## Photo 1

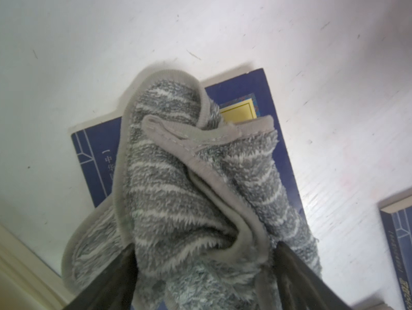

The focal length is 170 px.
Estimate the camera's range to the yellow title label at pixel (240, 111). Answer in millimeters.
113 mm
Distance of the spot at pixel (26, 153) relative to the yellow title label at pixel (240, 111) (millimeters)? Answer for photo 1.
144 mm
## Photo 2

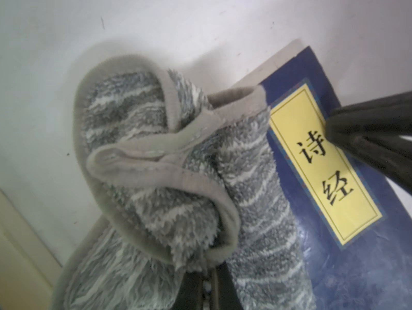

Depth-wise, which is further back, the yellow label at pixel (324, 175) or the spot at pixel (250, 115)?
the yellow label at pixel (324, 175)
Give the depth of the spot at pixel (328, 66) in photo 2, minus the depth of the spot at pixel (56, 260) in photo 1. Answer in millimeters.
-20 mm
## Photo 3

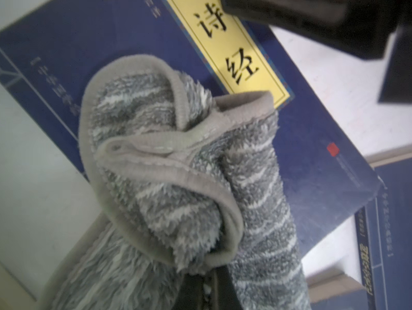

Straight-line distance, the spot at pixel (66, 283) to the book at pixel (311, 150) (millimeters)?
148 mm
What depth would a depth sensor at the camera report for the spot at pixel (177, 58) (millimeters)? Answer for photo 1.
116 mm
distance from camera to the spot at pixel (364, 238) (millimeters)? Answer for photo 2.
111 mm
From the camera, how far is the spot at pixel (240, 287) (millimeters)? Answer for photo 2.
94 mm
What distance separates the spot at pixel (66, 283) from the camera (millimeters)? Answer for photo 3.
88 mm
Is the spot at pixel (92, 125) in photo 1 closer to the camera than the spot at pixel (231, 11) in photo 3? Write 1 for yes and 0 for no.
0
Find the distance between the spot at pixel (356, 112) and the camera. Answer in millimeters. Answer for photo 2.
84 mm
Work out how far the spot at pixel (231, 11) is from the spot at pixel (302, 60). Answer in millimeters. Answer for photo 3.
57 mm
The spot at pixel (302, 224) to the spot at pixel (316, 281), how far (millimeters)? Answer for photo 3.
46 mm
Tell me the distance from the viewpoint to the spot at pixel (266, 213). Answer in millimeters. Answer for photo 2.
85 mm
